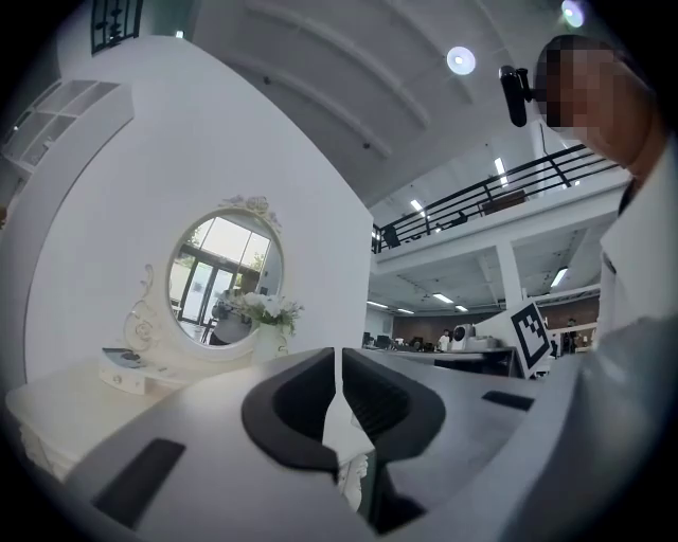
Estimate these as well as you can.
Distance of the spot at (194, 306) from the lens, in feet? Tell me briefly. Close to 1.5 feet.
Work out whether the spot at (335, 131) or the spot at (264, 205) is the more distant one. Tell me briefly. The spot at (335, 131) is farther.
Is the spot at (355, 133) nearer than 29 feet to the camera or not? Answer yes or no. yes
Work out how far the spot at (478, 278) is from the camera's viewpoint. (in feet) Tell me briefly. The depth is 11.3 feet.
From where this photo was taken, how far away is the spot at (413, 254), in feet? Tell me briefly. Roughly 9.6 feet.
